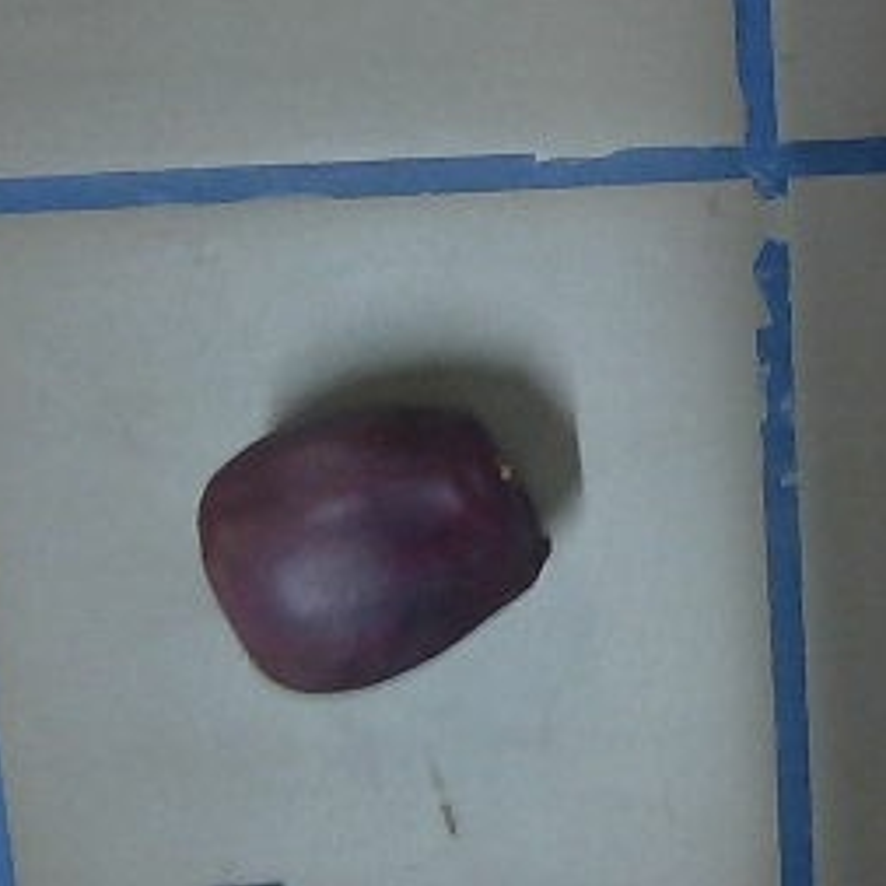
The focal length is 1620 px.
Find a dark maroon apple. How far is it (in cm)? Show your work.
Position in the image: (365, 537)
Opposite edges: (226, 608), (508, 467)
Apparent size = √((508 − 226)² + (608 − 467)²) = 315 px
Physical size ≈ 7.8 cm
Depth = focal length × physical size ÷ apparent size = 1620 × 7.8 ÷ 315 = 40.1 cm
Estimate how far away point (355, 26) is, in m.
0.427
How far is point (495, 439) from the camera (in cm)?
44.7
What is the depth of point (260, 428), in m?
0.450
